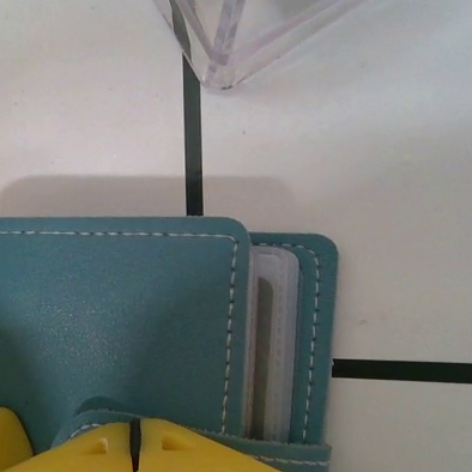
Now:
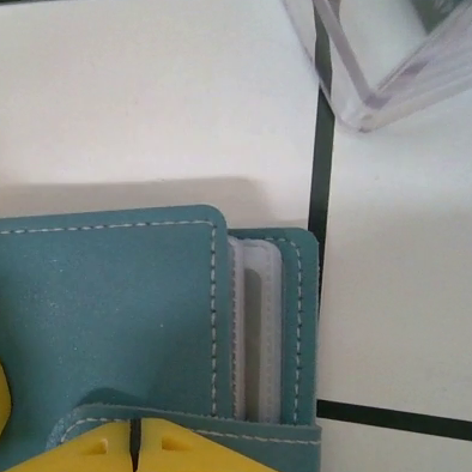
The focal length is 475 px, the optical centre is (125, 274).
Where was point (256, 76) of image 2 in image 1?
[125, 49]
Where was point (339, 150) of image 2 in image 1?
[207, 109]
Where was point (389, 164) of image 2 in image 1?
[254, 117]
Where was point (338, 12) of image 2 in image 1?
out of view
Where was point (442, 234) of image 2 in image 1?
[309, 178]
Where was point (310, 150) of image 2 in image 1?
[181, 113]
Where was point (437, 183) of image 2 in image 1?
[299, 129]
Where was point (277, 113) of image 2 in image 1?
[147, 82]
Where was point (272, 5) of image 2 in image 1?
out of view
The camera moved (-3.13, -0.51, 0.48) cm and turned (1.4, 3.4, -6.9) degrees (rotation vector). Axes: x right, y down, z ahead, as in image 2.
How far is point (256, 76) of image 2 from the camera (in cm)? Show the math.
In image 1: (125, 49)
Lens distortion: small
Without the rotation = (125, 49) rotated by (-1.4, -3.4, 6.9) degrees = (123, 63)
Disparity in x = 123 - 256 = -133 px
Pixels from centre = 123 - 125 = -2 px
Depth = (focal length * move right - pixels from centre * move ahead) / disparity = (475 * (-3.13) - (-2) * 0.48) / (-133) = (-1486.75 - (-0.96)) / (-133) = -1485.79 / (-133) = 11.2 cm
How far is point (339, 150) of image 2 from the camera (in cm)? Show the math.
In image 1: (207, 109)
Lens distortion: small
Without the rotation = (207, 109) rotated by (-1.4, -3.4, 6.9) degrees = (196, 133)
Disparity in x = 196 - 339 = -143 px
Pixels from centre = 196 - 125 = 71 px
Depth = (focal length * move right - pixels from centre * move ahead) / disparity = (475 * (-3.13) - 71 * 0.48) / (-143) = (-1486.75 - 34.08) / (-143) = -1520.83 / (-143) = 10.6 cm
